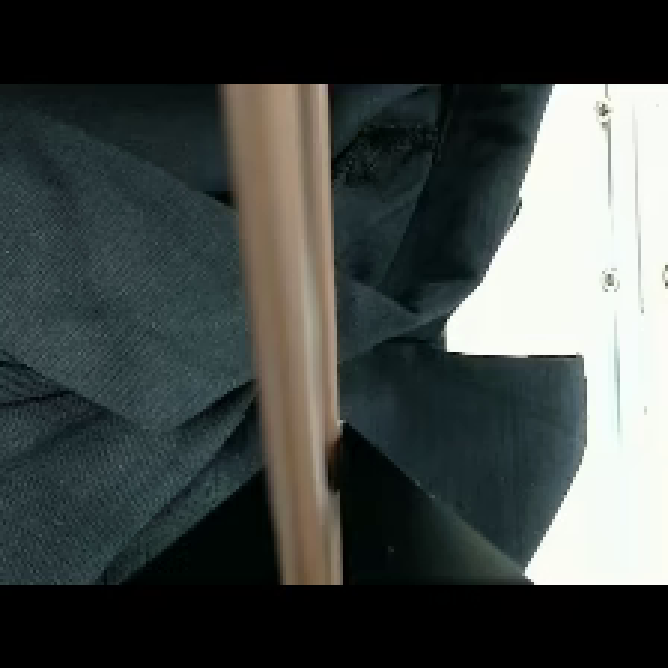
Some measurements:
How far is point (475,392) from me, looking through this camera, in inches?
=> Approx. 9.6 in.
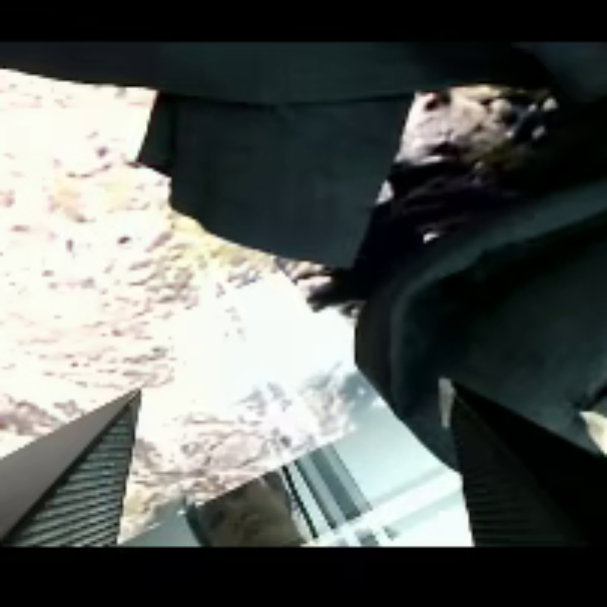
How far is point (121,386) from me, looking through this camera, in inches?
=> Approx. 8.6 in.
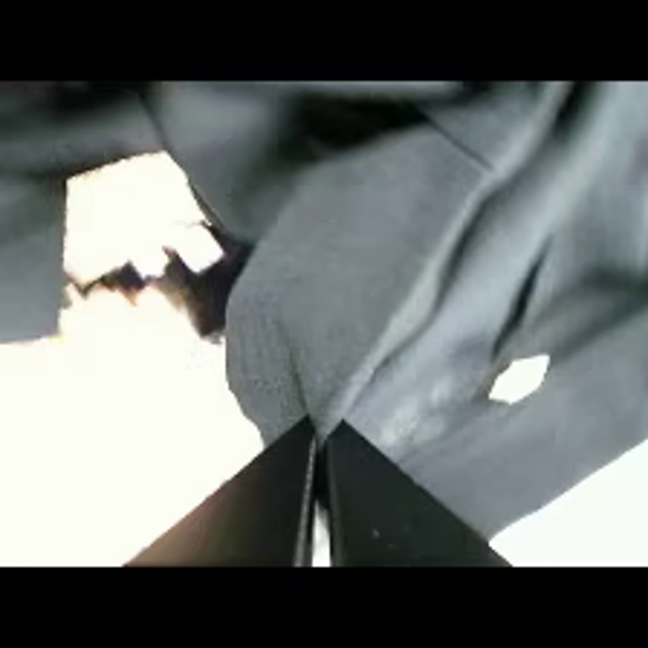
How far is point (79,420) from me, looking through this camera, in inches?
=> Approx. 9.3 in.
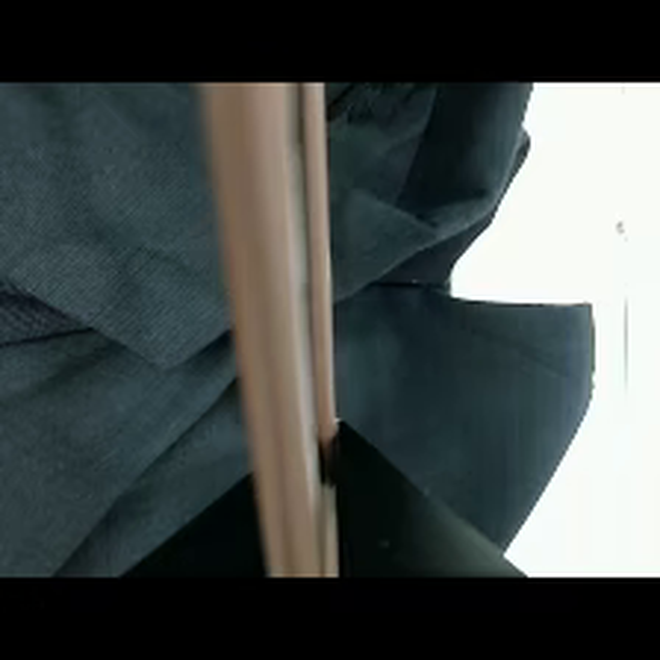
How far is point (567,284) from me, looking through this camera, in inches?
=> Approx. 11.4 in.
